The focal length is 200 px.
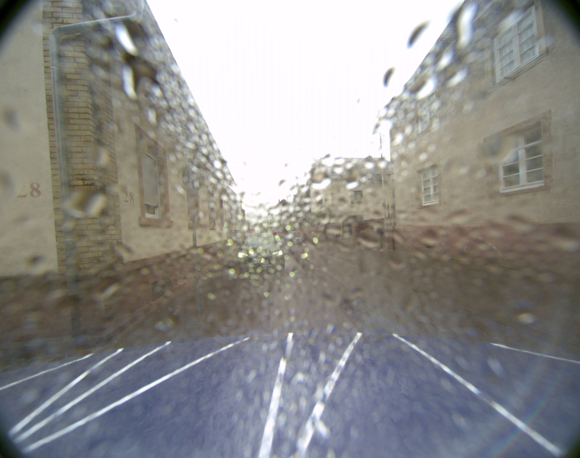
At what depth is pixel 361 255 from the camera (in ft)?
34.9

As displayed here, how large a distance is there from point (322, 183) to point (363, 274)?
1791cm

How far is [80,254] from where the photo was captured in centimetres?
282

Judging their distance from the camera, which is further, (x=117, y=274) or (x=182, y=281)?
(x=182, y=281)

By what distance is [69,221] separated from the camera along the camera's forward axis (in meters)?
2.83

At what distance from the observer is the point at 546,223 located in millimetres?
4606

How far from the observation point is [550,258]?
4.53 metres

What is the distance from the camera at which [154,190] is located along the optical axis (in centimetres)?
513

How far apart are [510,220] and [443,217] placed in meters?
2.07

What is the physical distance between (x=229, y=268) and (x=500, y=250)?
931 cm

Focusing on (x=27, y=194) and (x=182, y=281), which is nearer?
(x=27, y=194)

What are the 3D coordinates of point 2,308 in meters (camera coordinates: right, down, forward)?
(-3.85, 1.03, 2.72)

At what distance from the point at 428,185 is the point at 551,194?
157 inches

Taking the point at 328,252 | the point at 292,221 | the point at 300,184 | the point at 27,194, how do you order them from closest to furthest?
the point at 27,194, the point at 328,252, the point at 300,184, the point at 292,221

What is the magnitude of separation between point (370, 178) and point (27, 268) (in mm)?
22811

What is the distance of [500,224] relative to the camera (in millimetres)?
5512

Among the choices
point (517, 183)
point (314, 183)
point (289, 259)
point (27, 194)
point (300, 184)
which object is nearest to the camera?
point (27, 194)

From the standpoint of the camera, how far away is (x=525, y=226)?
5.01 meters

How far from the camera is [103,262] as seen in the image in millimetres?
3111

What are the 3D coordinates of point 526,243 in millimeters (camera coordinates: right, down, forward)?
(5700, 290, 4933)

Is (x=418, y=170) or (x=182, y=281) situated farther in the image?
(x=418, y=170)

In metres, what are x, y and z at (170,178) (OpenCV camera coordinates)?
(-3.45, -1.52, 5.84)

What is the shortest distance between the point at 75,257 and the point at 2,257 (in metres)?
0.92
